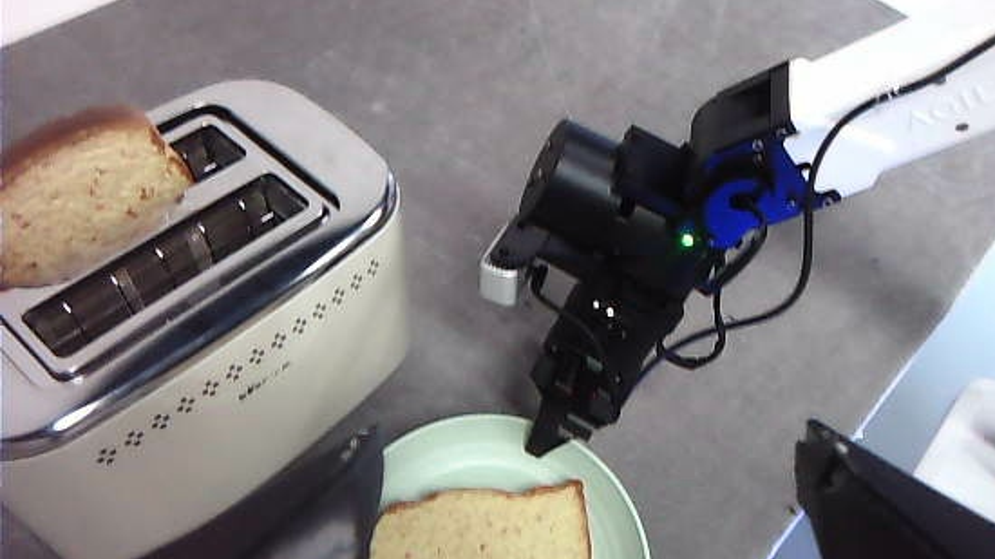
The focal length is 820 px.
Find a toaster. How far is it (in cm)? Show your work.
Pixel: (217, 377)
Opposite edges: (34, 531), (357, 134)
Span in the image = √((357 - 34)² + (531 - 134)²) = 512 px
True span ≈ 26.5 cm
Depth = focal length × true span / span in the image = 820 × 26.5 / 512 = 42.4 cm
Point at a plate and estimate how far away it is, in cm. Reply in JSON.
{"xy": [623, 549], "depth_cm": 52.0}
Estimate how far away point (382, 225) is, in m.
0.45
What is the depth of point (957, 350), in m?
1.75
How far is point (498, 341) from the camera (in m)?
0.62
